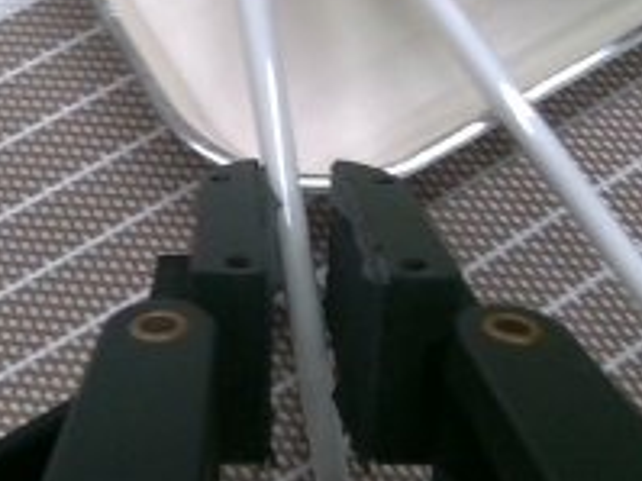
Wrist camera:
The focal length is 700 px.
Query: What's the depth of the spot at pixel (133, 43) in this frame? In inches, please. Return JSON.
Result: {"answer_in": 4.4}
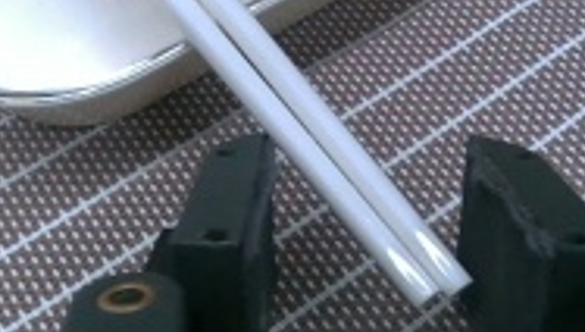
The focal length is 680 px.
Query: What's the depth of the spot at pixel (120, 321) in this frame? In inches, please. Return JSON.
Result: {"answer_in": 2.7}
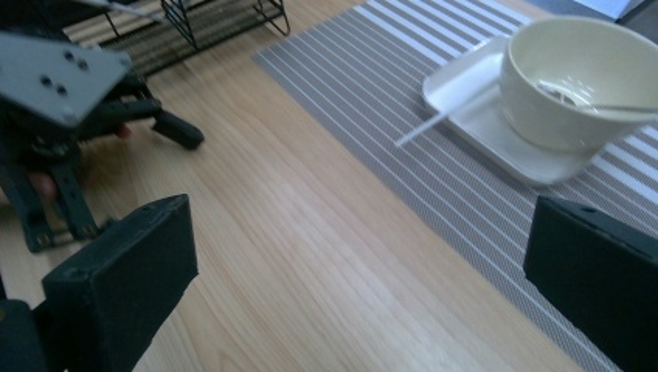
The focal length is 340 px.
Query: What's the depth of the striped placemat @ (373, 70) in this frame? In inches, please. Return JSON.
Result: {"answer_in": 14.0}
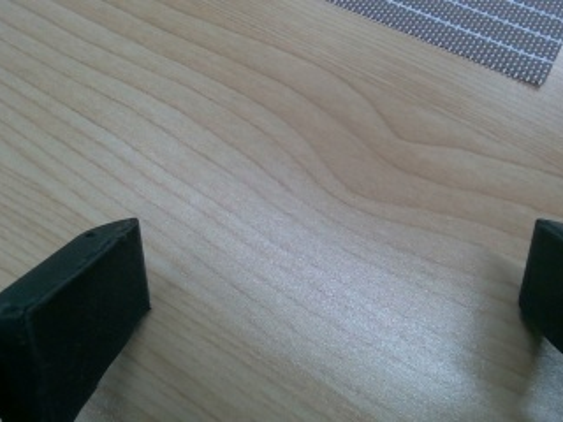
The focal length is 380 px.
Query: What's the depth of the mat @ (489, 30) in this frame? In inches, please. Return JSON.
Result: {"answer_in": 5.4}
